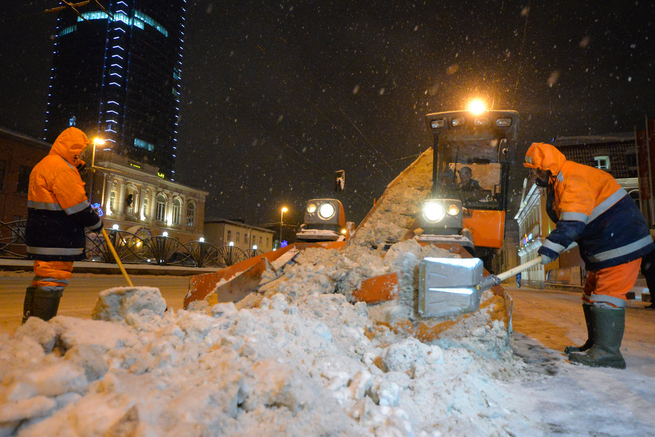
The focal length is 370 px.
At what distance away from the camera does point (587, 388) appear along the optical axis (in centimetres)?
255

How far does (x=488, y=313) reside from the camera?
3.29m

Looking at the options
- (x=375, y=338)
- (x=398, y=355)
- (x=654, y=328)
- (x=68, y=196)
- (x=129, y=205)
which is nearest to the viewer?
(x=398, y=355)

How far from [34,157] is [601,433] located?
1476 inches

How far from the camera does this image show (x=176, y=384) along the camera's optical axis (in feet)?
5.34

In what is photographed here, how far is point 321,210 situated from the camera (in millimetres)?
4895

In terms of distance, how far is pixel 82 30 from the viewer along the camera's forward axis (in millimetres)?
75875

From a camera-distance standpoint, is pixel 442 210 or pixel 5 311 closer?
pixel 442 210

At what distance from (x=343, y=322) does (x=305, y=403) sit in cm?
120

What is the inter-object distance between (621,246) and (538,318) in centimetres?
380

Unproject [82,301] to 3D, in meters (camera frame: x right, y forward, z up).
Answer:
(-3.85, 5.75, -1.31)

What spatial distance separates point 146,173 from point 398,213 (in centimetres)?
4434

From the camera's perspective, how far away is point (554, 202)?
362 centimetres

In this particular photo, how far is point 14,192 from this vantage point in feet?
91.3

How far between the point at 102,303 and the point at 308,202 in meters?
2.90

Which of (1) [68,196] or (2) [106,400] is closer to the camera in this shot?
(2) [106,400]

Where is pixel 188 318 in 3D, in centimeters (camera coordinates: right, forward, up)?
(-84, 220, -60)

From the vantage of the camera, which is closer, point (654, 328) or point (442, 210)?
point (442, 210)

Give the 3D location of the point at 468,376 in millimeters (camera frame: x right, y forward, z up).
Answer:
(922, 2389, -1033)

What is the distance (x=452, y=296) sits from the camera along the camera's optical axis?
2977 millimetres

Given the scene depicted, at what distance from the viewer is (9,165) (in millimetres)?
27719

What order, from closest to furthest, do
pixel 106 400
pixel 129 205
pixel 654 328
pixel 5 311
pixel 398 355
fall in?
pixel 106 400, pixel 398 355, pixel 5 311, pixel 654 328, pixel 129 205

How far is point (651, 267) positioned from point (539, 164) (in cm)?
883
